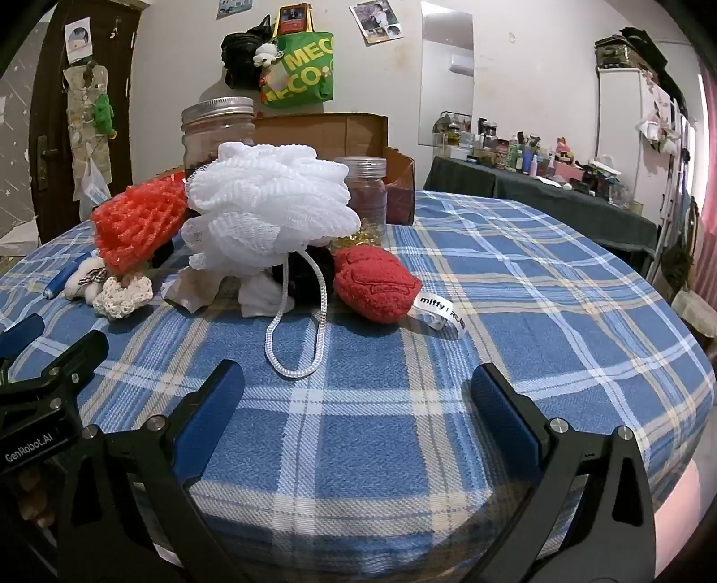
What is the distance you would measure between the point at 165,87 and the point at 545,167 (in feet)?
7.113

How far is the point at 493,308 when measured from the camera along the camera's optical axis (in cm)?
15.8

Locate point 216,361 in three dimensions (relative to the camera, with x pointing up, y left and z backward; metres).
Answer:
(-0.035, 0.066, -0.115)

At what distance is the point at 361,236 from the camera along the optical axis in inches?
8.06

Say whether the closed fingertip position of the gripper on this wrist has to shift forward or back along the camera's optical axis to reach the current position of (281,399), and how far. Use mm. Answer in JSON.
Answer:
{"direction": "back", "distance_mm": 29}

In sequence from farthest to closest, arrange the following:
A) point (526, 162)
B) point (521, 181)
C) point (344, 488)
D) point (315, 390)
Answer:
point (526, 162) > point (521, 181) > point (315, 390) > point (344, 488)

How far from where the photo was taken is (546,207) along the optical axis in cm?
75.7

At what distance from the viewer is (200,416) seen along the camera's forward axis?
6.8 centimetres

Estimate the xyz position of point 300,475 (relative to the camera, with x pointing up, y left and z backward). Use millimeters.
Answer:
(-61, 18, -73)

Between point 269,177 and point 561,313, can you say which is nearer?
point 269,177

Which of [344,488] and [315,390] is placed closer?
[344,488]

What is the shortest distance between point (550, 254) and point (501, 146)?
113.5 cm

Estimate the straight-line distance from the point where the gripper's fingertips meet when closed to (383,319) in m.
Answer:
0.024

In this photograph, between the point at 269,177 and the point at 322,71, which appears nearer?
the point at 269,177

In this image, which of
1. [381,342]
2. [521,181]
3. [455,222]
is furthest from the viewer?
[521,181]

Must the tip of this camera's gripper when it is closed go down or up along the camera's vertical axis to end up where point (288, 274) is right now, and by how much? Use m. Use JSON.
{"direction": "up", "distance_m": 0.043}

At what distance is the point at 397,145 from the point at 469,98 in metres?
0.504

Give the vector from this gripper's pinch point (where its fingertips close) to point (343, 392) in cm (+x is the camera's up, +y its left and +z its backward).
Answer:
(-0.6, 0.6, 2.4)

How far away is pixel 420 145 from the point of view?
1.290 m

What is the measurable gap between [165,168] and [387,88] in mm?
1351

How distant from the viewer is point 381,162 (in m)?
0.186

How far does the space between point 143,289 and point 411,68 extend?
1516 millimetres

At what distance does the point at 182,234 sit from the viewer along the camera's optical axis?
4.64 inches

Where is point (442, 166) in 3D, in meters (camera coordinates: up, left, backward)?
(0.578, -0.414, -1.202)

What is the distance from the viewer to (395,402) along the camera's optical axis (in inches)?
3.97

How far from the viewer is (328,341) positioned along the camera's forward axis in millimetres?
132

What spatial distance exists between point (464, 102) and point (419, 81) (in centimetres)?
26.3
